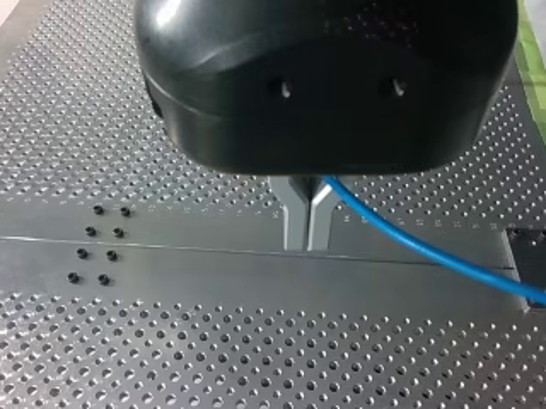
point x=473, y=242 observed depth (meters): 0.559
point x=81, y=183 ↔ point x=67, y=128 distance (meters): 0.104
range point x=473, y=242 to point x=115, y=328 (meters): 0.378
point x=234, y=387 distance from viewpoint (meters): 0.446
